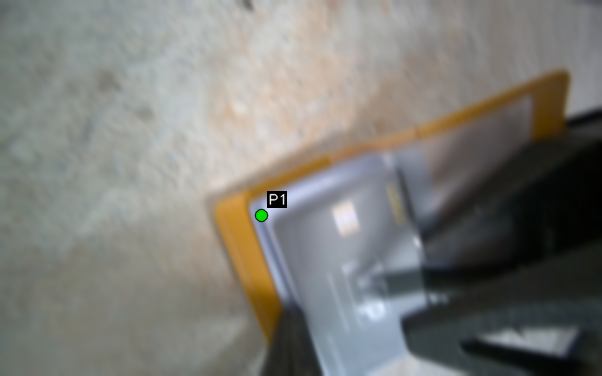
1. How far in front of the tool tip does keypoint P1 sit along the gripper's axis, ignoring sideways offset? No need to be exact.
9 mm.
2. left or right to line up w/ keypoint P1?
Left.
